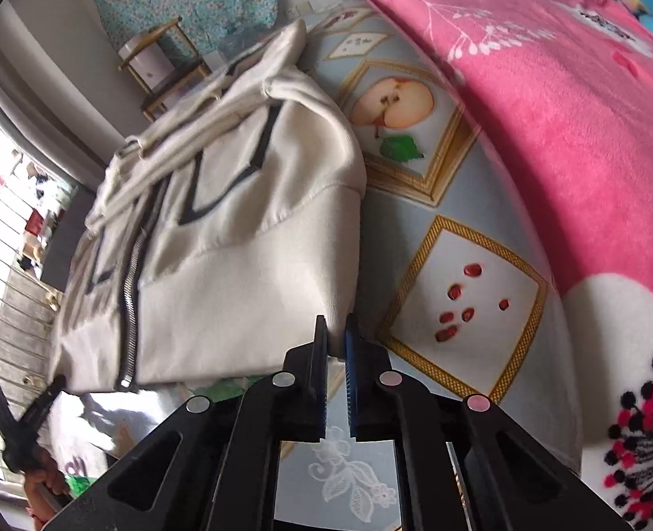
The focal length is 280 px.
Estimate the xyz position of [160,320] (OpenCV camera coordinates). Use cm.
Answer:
(-13.8, 4.6, 20.1)

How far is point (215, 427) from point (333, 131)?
19.1cm

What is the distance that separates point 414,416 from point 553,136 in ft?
0.631

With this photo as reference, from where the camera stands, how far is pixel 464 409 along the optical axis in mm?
64

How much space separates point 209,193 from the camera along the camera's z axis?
0.772ft

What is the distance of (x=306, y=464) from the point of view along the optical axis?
0.118 meters

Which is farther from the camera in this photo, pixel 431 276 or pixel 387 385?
pixel 431 276

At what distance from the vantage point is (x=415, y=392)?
0.071 meters

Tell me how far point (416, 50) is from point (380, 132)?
115mm

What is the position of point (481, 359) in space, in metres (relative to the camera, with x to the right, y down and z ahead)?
(0.069, 0.043, 0.107)

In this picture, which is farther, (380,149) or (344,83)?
(344,83)

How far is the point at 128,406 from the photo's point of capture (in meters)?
0.179

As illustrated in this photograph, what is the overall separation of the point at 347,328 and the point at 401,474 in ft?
0.222

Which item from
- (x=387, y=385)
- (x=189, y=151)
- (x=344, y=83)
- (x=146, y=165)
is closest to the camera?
(x=387, y=385)

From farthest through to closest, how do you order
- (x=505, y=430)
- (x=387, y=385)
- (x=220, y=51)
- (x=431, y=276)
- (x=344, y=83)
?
(x=220, y=51) → (x=344, y=83) → (x=431, y=276) → (x=387, y=385) → (x=505, y=430)

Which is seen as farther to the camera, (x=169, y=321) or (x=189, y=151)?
(x=189, y=151)

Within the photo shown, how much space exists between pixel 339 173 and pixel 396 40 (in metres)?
0.185

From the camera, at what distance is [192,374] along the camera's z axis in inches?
6.61

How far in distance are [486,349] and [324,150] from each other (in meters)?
0.162

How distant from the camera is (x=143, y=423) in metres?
0.166

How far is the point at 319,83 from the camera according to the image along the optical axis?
0.232 m

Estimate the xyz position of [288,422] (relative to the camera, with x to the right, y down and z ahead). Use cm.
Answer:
(-1.1, 4.3, 6.8)

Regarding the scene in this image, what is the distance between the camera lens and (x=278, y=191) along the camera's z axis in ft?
0.630
